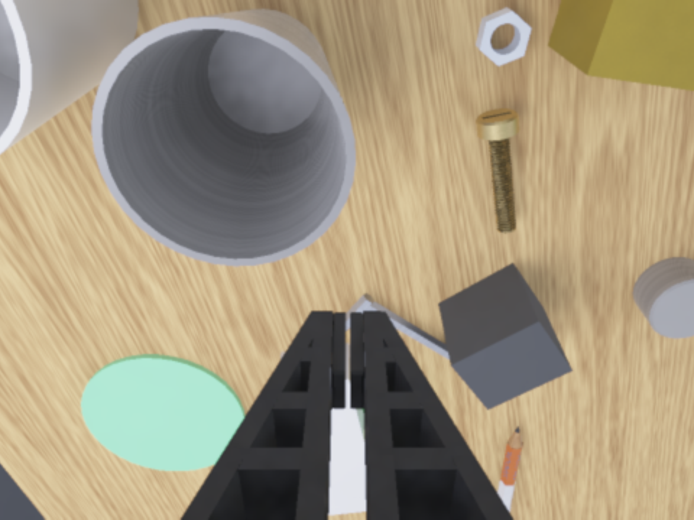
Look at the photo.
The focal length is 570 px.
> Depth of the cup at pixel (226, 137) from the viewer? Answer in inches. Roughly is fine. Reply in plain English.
The cup at pixel (226, 137) appears at a camera distance of 10in.
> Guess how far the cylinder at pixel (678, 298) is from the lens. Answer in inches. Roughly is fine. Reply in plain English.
The distance between the lens and the cylinder at pixel (678, 298) is 12in.
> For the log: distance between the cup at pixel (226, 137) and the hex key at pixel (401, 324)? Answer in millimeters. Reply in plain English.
The 3D distance between the cup at pixel (226, 137) and the hex key at pixel (401, 324) comes to 143mm.
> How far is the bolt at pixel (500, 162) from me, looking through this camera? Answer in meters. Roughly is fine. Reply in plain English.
The estimated depth of the bolt at pixel (500, 162) from the camera is 0.27m.
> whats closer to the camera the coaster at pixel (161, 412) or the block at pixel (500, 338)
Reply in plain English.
Between the block at pixel (500, 338) and the coaster at pixel (161, 412), the nearer to the camera turns out to be the block.
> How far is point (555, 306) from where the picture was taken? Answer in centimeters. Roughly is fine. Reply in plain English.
The camera is separated from point (555, 306) by 33cm.
